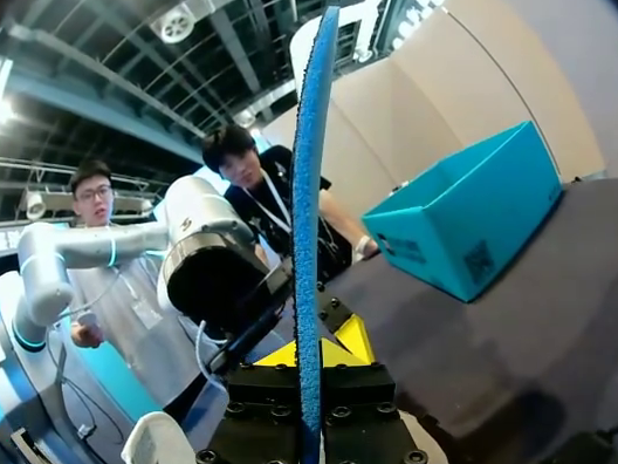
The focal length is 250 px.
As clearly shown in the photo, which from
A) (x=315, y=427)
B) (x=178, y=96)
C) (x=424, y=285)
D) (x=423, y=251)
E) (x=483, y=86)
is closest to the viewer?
(x=315, y=427)

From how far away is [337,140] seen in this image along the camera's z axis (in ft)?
6.304

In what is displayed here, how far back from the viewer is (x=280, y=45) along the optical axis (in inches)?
162.16

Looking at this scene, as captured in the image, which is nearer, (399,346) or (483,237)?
(483,237)

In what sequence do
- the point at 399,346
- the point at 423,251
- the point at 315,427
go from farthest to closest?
the point at 423,251 > the point at 399,346 > the point at 315,427

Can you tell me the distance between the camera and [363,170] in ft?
6.337

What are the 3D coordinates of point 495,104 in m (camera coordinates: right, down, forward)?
(1.473, -1.055, 1.354)

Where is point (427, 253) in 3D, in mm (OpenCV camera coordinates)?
(165, 28, 315)

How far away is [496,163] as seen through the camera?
9.97 inches

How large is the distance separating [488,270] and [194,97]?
5.674m

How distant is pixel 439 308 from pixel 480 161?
0.369 m

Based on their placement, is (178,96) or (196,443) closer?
(196,443)

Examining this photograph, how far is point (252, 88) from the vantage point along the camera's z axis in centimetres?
500.8

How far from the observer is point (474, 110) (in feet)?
5.077

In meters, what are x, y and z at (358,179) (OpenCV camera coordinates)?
(0.400, -0.425, 1.943)

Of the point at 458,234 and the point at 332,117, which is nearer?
the point at 458,234

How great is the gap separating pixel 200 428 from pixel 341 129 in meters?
2.058

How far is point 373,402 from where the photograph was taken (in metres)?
0.065

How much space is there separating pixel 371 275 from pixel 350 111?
5.600 ft

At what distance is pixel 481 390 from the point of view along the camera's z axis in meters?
0.140

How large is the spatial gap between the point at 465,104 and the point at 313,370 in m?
2.309

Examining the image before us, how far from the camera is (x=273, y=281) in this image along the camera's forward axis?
7.84 inches

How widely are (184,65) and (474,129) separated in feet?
15.227
